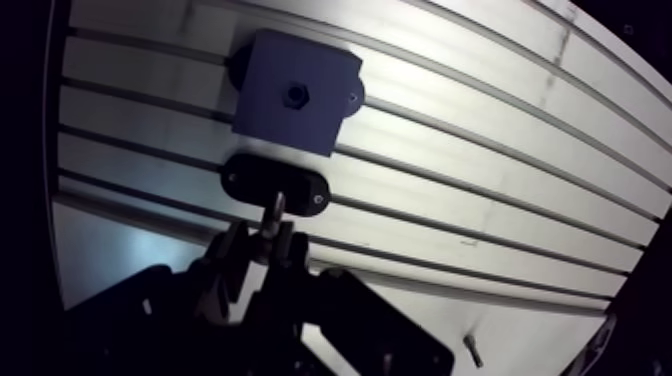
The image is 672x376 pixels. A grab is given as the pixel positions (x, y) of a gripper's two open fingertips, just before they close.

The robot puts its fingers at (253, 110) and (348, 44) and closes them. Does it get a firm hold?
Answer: No

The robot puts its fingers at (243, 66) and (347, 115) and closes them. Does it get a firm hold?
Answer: Yes

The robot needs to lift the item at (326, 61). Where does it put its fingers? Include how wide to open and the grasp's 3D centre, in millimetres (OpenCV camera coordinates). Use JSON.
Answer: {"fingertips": [[239, 72], [352, 104]], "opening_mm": 90, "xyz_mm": [-27, -84, 282]}

